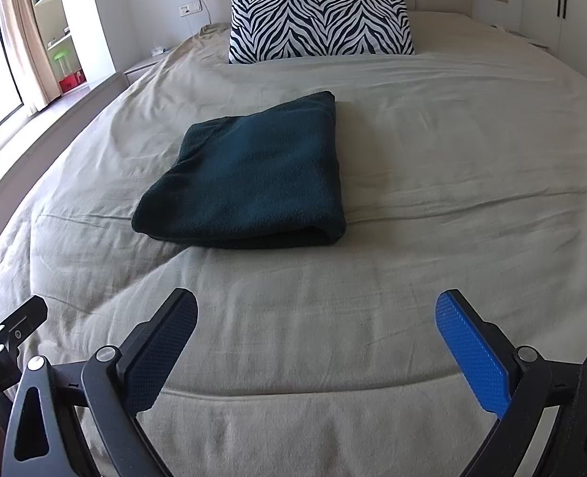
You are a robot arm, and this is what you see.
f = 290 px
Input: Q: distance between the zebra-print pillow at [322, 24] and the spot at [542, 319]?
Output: 91.0 centimeters.
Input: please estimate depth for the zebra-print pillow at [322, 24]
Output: 71.4 centimeters.
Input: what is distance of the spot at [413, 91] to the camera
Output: 50.3 centimeters.
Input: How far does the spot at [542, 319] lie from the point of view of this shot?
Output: 19.4 centimeters.
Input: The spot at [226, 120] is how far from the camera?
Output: 44.8 centimeters.
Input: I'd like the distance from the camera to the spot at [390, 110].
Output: 46.2 centimeters.
